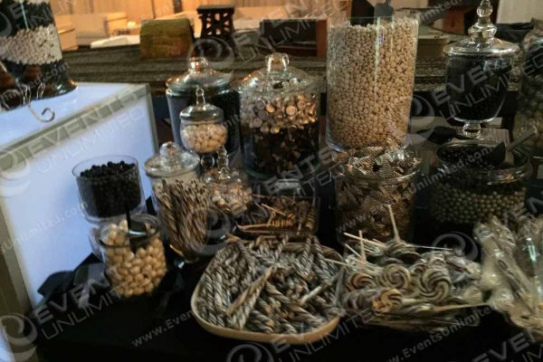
Along the viewing direction, how far away is the jar filled with peanuts at <370, 80> (m)? A rough figure will do.
1.7 m
Along the viewing direction, how far away is the glass jar with black candy at <279, 119> (m)? A rough figure will do.
1.7 m
Along the viewing direction, how far away is the jar of dark green candy at <476, 184> (m)? A rough figure will do.
1.5 m
Along the viewing direction, how far away is the woven tray (m)? A rough figure will do.
1.3 m
Along the viewing direction, how far away is the glass jar lid at <277, 77> (m)? A rough figure will do.
1.8 m
Along the viewing direction, how far away is the surface at <495, 214> (m)? A rough figure will do.
1.6 m
